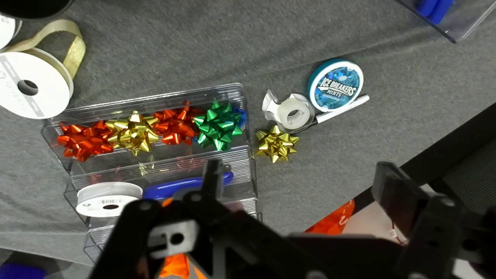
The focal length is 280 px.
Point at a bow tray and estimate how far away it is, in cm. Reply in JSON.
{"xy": [155, 97], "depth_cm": 37.3}
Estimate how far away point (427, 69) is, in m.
0.436
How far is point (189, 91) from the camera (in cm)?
37.8
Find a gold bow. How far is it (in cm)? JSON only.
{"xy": [276, 144], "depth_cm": 43.2}
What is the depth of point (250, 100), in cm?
40.6
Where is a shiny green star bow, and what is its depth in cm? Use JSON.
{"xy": [219, 124], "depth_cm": 37.1}
